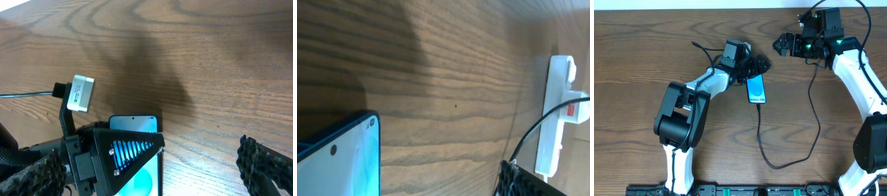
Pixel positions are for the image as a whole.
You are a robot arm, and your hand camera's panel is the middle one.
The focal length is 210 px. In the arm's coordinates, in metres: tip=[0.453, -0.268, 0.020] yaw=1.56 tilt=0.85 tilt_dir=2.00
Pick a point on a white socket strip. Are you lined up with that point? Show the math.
White socket strip: pixel (553, 112)
Going straight down, the gripper lands at: (375, 158)
Error right in the image ≈ 0.341 m
Error up in the image ≈ -0.017 m (as if seen from straight overhead; perspective puts the point's pixel above the landing spot)
Image right, in the arm's axes = (cos(yaw), sin(yaw)) = (cos(1.56), sin(1.56)) = (0.011, 1.000)
Image up, in the arm's axes = (-sin(yaw), cos(yaw)) = (-1.000, 0.011)
Move = error right × image right + error up × image up = 0.341 × (0.011, 1.000) + (-0.017) × (-1.000, 0.011) = (0.021, 0.341) m
New position = tip + move = (0.453, -0.268) + (0.021, 0.341) = (0.474, 0.073) m
Distance to move = √(0.021² + 0.341²) = 0.342 m
Lined up (within 0.02 m)? 0.342 ≥ 0.02, so no
